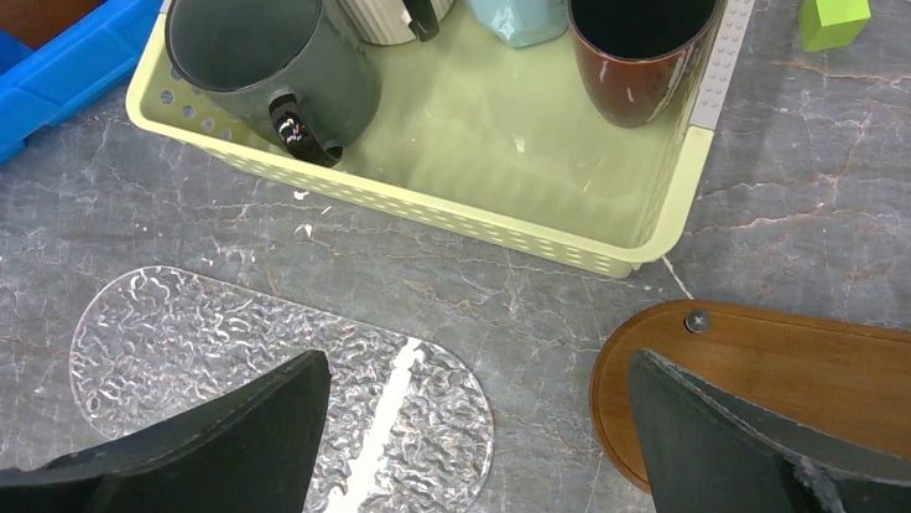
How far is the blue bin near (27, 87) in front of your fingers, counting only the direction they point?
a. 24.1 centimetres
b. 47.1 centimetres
a. 24.1 centimetres
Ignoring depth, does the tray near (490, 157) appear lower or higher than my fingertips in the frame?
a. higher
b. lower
a. higher
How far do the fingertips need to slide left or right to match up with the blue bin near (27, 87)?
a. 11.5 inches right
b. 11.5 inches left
b. 11.5 inches left
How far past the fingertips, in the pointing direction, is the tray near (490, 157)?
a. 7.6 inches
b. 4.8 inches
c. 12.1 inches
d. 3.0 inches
a. 7.6 inches
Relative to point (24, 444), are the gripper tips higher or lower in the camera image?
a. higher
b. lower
a. higher
